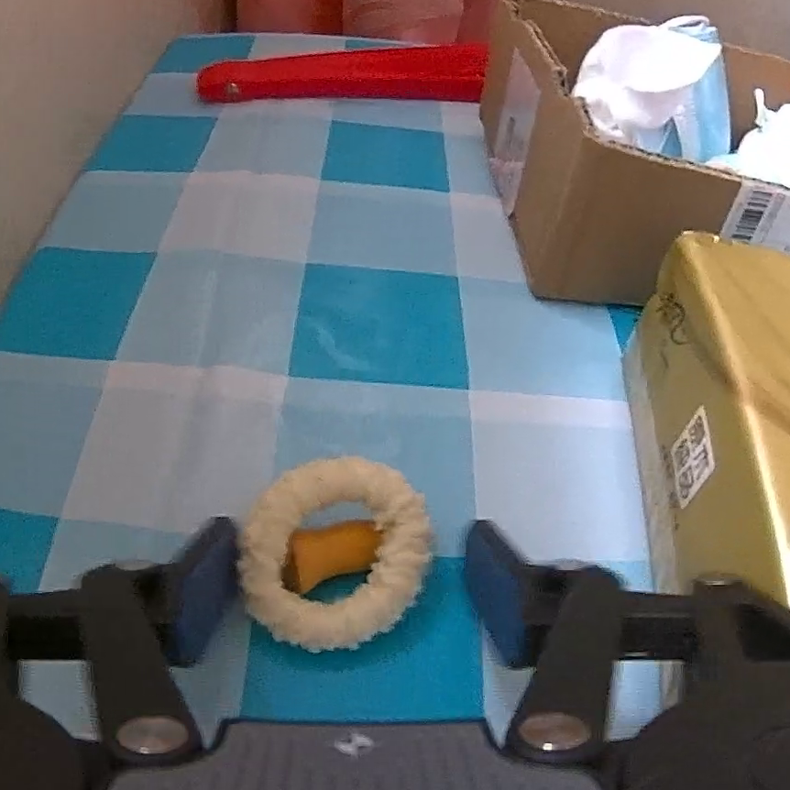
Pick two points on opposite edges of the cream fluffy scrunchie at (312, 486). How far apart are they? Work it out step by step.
Real span ≈ 4.2 cm
Edge pixels: (325, 460), (344, 647)
Span in the image = √((344 - 325)² + (647 - 460)²) = 188 px
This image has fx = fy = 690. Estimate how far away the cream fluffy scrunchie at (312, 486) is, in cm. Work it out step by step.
Depth = focal length · real span / span in the image = 690 · 4.2 / 188 = 15.4 cm
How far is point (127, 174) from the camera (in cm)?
28.3
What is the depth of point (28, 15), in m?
0.210
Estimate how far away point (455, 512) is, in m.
0.179
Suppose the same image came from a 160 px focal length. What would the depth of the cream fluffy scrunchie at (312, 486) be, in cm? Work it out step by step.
Depth = focal length · real span / span in the image = 160 · 4.2 / 188 = 3.6 cm
